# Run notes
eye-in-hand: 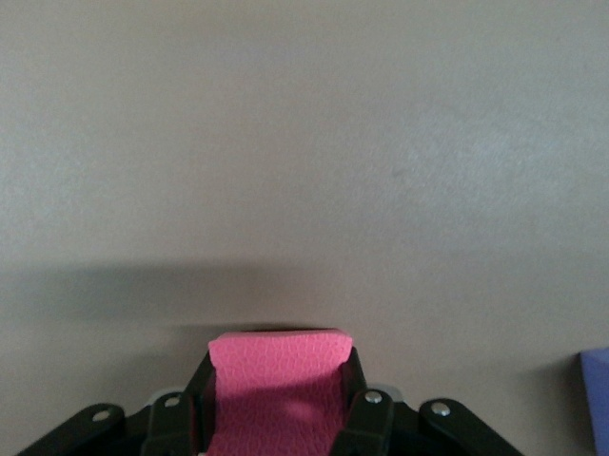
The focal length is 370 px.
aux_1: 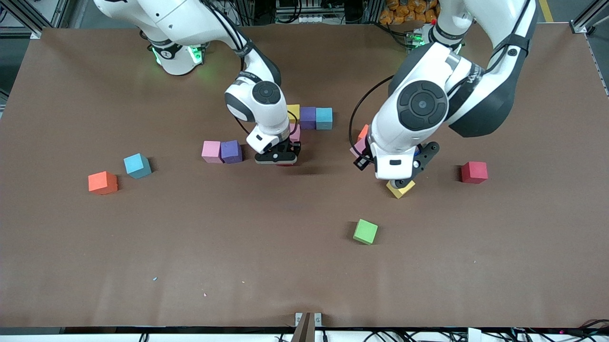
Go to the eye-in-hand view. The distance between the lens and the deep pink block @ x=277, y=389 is 14.4 cm.
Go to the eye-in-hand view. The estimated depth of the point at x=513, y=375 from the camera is 19.6 cm.
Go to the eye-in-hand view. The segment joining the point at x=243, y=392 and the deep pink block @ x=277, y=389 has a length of 1.3 cm.
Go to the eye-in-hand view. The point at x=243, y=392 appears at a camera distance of 14.4 cm.
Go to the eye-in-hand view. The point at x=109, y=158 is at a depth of 20.2 cm.
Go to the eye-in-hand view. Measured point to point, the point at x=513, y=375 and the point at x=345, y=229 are 12.0 cm apart.
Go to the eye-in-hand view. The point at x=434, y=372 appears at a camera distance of 19.7 cm.
